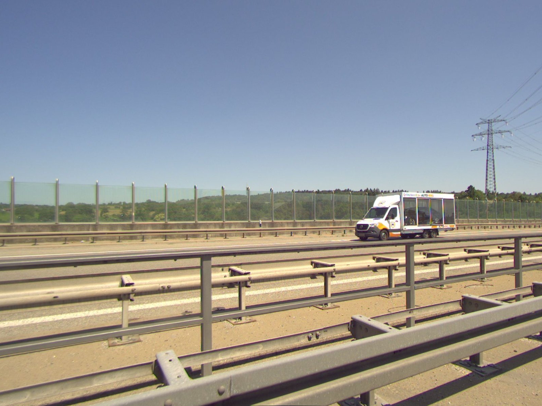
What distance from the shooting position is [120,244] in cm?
1869

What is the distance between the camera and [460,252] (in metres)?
6.19

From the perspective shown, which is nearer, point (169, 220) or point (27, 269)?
point (27, 269)

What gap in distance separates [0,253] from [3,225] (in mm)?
5353

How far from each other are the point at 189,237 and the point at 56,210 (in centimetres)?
757

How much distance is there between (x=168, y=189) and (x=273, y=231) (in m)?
8.41

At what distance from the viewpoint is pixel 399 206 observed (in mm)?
21759

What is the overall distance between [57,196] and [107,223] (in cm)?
302

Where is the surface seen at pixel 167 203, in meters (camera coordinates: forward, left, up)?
(22.57, 6.85, -0.04)

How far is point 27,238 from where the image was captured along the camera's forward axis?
62.5 feet

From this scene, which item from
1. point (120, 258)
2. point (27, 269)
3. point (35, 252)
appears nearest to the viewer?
point (27, 269)

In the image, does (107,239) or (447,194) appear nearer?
(107,239)

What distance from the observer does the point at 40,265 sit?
10.4 metres

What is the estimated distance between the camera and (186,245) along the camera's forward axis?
16737 millimetres

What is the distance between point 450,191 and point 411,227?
4832mm

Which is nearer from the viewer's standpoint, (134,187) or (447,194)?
(134,187)

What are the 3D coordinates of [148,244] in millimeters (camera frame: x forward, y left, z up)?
(18115, 6508, -2136)

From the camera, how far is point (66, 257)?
481 inches

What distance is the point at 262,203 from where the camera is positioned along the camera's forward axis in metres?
61.3

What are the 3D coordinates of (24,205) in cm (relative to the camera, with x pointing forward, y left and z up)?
(1927, 1365, -16)

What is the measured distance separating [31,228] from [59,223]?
4.33 ft

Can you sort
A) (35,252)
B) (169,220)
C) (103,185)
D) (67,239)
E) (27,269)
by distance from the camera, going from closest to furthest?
(27,269)
(35,252)
(67,239)
(103,185)
(169,220)

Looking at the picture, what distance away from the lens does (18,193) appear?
1902 centimetres
